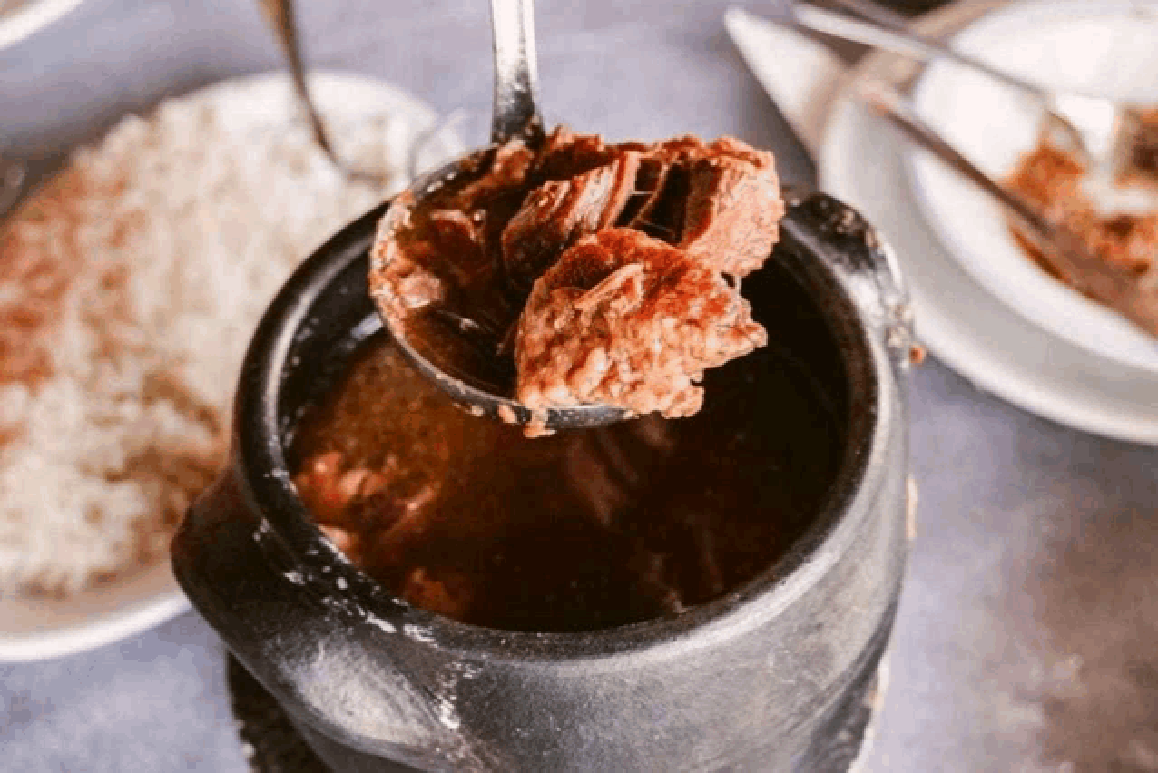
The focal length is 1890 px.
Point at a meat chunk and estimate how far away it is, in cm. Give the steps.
Location: (628, 327)
Endpoints: (516, 342), (750, 311)
Size in pixels = √((750 − 516)² + (342 − 311)²) = 236 px
Physical size ≈ 5.1 cm
Distance = focal length × physical size ÷ size in pixels = 1890 × 5.1 ÷ 236 = 40.8 cm
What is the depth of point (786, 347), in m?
0.521
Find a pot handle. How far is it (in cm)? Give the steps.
Location: (857, 265)
Endpoints: (794, 189), (921, 354)
Size in pixels = √((921 − 794)² + (354 − 189)²) = 208 px
Physical size ≈ 5.7 cm
Distance = focal length × physical size ÷ size in pixels = 1890 × 5.7 ÷ 208 = 51.8 cm
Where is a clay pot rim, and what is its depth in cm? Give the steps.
Location: (543, 646)
Endpoints: (238, 472), (870, 494)
Size in pixels = √((870 − 238)² + (494 − 472)²) = 632 px
Physical size ≈ 15.1 cm
Distance = focal length × physical size ÷ size in pixels = 1890 × 15.1 ÷ 632 = 45.2 cm
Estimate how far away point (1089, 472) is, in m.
0.664
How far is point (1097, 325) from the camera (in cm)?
64.2
